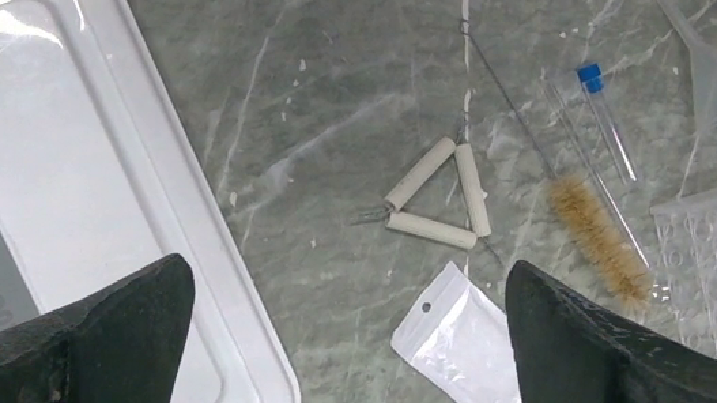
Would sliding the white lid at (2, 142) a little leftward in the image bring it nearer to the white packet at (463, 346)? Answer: No.
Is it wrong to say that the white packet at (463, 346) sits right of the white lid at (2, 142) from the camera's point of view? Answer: No.
